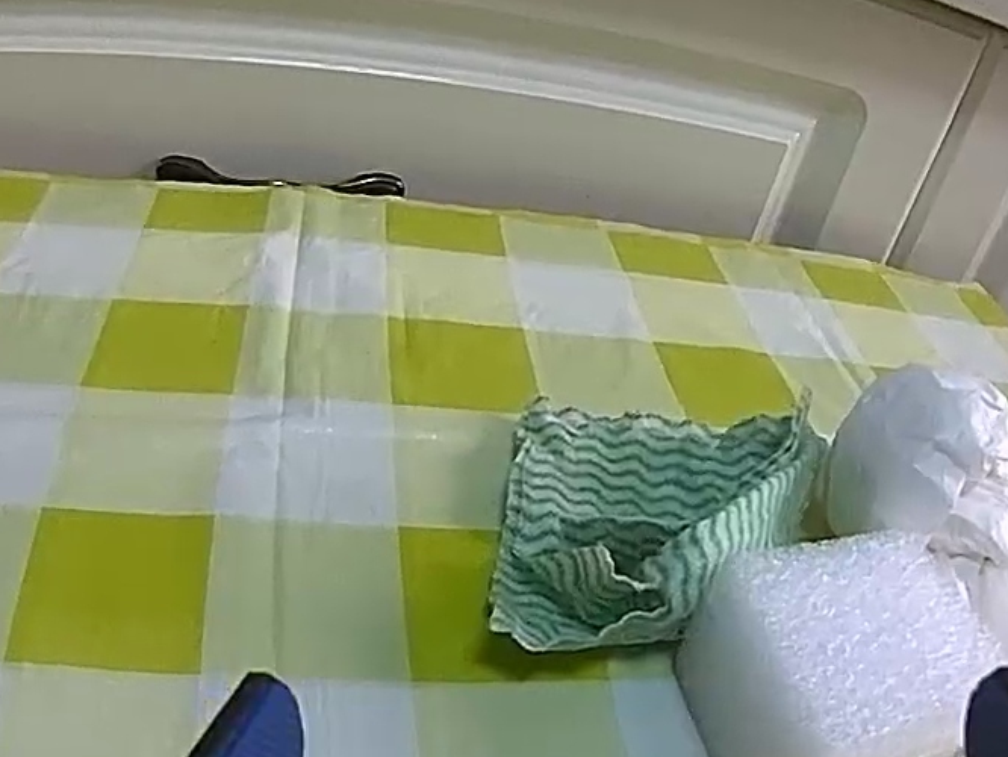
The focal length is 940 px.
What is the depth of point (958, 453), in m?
0.279
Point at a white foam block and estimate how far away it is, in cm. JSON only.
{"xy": [828, 660], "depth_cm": 21.9}
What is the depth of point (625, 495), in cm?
30.8
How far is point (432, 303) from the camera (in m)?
0.378
